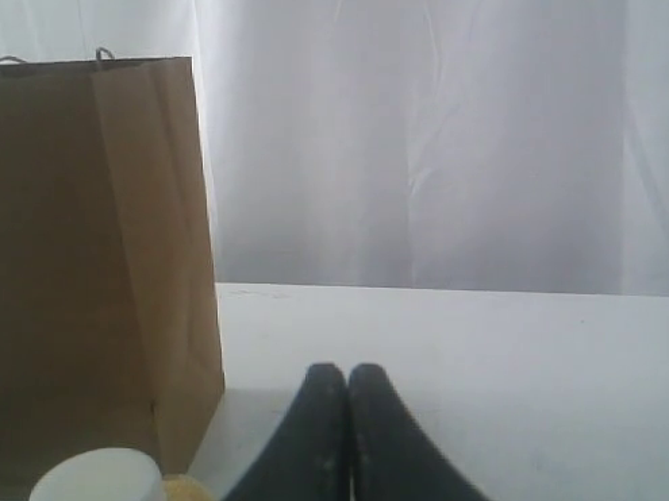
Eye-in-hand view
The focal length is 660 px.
(1) Could you check if pixel (475, 42) is closer to the camera than 1000 millimeters? (yes/no)
Solution: yes
(2) From the camera's point of view, is pixel (322, 458) more than 50 millimeters away? (yes/no)
Solution: yes
(3) Which one is closer to the lens, pixel (584, 209) or pixel (293, 411), in this image?
Solution: pixel (293, 411)
(4) Measure pixel (45, 33) to pixel (584, 209), straight line.
Solution: ~685 millimeters
(5) How far away from the viewer does pixel (492, 219) sit?
Solution: ~806 millimeters
